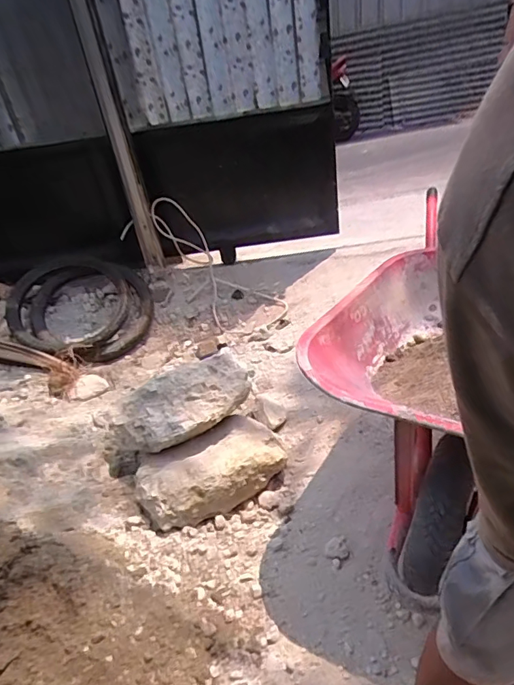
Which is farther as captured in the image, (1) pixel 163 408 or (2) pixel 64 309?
(2) pixel 64 309

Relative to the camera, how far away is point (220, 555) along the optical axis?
3.857ft

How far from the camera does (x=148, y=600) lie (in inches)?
41.00

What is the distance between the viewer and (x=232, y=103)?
2.001 metres

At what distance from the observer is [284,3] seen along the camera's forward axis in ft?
6.000

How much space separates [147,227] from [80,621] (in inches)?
65.44

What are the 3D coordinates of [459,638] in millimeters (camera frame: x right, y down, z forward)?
(238, 348, 545)

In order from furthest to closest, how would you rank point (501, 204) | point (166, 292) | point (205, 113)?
1. point (166, 292)
2. point (205, 113)
3. point (501, 204)

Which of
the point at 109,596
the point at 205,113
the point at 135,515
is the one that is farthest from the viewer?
the point at 205,113

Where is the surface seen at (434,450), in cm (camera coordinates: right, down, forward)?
(36.2, 22.1, 96.5)

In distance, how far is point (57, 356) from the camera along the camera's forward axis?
201.9cm

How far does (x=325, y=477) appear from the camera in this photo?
1347 millimetres

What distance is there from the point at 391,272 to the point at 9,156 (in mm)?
1936

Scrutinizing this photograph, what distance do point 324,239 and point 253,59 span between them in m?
0.849

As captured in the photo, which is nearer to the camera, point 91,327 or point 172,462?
point 172,462

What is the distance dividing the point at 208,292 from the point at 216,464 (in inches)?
47.08

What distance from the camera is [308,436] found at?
1.488m

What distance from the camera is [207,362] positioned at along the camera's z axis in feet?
4.392

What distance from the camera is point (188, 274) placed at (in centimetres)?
237.1

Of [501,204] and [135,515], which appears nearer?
[501,204]

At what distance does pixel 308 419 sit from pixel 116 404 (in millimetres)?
612

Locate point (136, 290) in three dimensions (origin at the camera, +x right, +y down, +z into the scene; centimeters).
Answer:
(-54.9, -23.3, 224.3)

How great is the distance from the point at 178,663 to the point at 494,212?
1.090 metres
